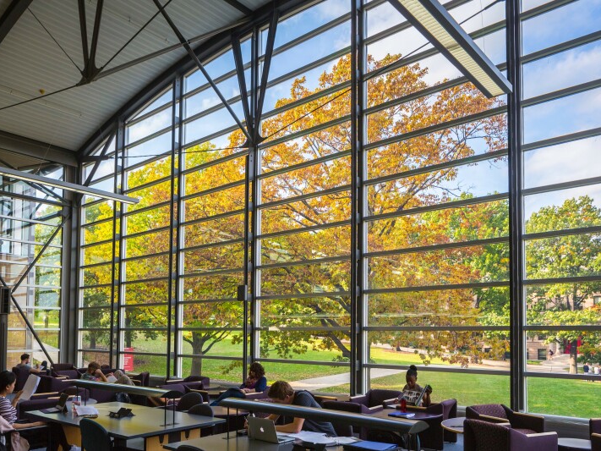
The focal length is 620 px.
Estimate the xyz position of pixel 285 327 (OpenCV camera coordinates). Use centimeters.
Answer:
(-30, 201, 1225)

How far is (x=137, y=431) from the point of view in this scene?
5691 millimetres

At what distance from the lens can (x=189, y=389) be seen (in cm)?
1102

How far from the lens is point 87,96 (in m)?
16.4

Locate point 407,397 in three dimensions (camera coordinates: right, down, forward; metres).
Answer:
(1.45, 2.33, 8.45)

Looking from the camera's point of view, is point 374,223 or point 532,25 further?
point 374,223

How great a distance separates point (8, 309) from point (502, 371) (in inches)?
499

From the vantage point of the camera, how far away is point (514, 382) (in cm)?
827

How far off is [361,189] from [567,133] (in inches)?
138

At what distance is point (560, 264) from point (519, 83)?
2584 mm

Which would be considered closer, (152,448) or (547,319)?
(152,448)

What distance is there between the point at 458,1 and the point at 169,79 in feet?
26.8

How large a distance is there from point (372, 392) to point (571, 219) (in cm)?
375

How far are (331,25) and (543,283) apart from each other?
624 cm

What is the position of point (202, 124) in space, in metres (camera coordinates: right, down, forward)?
(-2.30, -2.36, 14.62)

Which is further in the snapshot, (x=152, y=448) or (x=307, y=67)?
(x=307, y=67)

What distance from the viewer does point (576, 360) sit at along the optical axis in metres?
8.14

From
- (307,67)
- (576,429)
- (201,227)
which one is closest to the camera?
(576,429)

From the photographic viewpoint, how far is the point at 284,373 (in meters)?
12.5

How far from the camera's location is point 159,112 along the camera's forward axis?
16111mm

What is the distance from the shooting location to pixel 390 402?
342 inches

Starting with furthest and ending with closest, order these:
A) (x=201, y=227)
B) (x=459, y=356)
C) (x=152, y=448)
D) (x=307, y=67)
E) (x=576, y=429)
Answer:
(x=201, y=227) > (x=307, y=67) > (x=459, y=356) > (x=576, y=429) > (x=152, y=448)

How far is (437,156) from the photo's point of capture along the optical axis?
10122 mm
